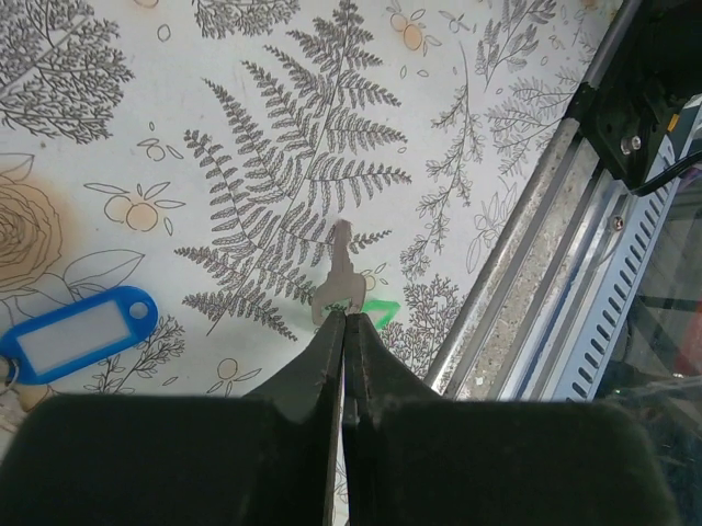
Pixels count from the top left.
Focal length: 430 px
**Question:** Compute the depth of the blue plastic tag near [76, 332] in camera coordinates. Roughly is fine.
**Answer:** Estimated at 14 centimetres.

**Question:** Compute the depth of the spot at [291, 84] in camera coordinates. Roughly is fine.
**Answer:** Estimated at 18 centimetres.

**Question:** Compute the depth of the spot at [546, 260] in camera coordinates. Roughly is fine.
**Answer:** Estimated at 26 centimetres.

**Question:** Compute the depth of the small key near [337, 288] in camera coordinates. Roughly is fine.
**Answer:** Estimated at 19 centimetres.

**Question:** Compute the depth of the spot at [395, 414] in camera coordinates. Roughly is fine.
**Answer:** Estimated at 3 centimetres.

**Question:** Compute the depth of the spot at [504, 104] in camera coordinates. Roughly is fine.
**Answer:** Estimated at 24 centimetres.

